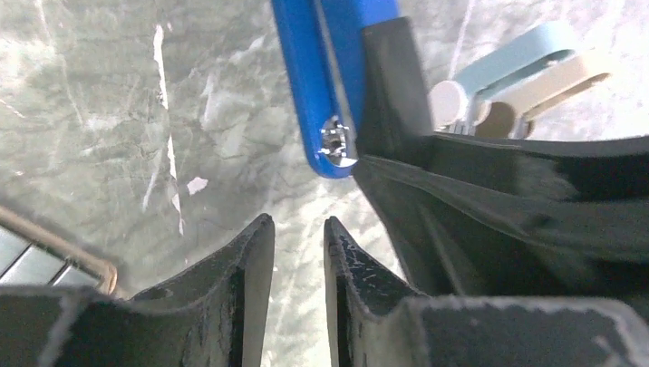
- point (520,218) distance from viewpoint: 0.106 m
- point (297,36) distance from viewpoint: 0.166 m
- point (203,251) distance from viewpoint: 0.171 m
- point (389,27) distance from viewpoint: 0.139 m
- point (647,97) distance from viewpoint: 0.481 m
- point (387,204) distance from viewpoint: 0.154 m
